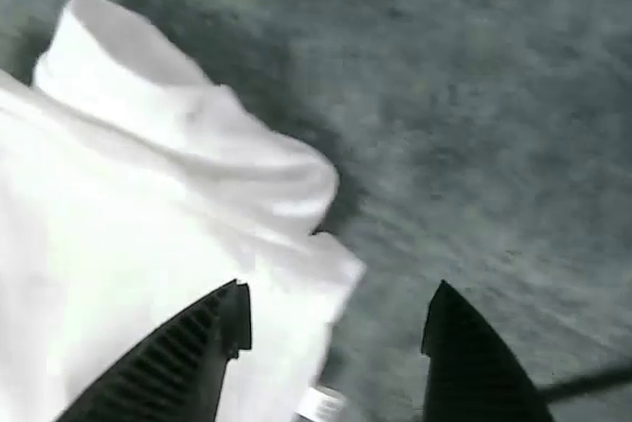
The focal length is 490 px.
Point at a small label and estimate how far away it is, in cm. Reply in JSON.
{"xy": [320, 407], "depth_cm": 16.5}
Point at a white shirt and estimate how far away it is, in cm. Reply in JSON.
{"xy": [84, 247], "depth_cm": 15.5}
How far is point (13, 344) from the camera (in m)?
0.163
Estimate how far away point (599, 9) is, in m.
0.116
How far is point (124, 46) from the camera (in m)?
0.134
